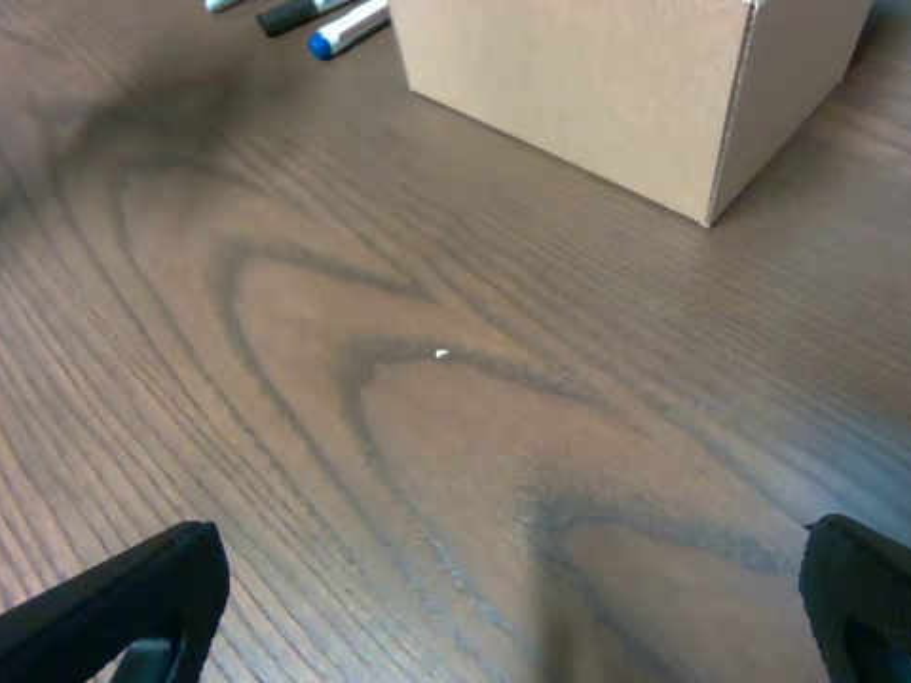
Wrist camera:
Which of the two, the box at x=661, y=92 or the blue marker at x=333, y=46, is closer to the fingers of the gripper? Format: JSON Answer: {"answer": "box"}
